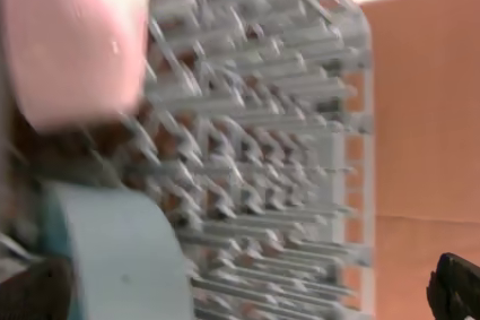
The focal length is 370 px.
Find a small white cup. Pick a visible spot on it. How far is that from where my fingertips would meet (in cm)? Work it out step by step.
Where the fingertips would meet: pixel (243, 288), depth ≈ 9.5 cm
Small white cup: pixel (66, 29), depth ≈ 13.9 cm
Forward = object depth - fingertip depth = 13.9 - 9.5 = 4.4 cm
Right of the fingertips ≈ -6.8 cm
Down from the fingertips ≈ -8.2 cm
Straight-line distance = √(forward² + right² + down²) = √(4.4² + (-6.8)² + (-8.2)²) = 11.5 cm
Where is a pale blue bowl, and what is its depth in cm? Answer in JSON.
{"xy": [122, 279], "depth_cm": 14.1}
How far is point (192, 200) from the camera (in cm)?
34.5
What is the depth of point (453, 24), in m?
0.619
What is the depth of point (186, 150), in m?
0.337
